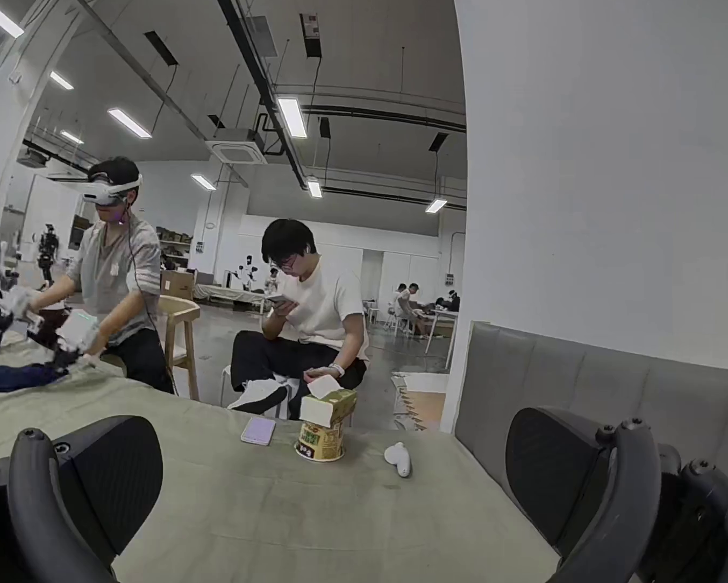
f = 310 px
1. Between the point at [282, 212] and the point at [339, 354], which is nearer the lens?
the point at [339, 354]
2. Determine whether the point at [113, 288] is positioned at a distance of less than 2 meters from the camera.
yes
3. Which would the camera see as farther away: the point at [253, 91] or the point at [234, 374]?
the point at [253, 91]
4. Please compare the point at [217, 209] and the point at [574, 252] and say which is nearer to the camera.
the point at [574, 252]
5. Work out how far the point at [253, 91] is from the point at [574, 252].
7.63 meters
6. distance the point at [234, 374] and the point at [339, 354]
0.48 meters
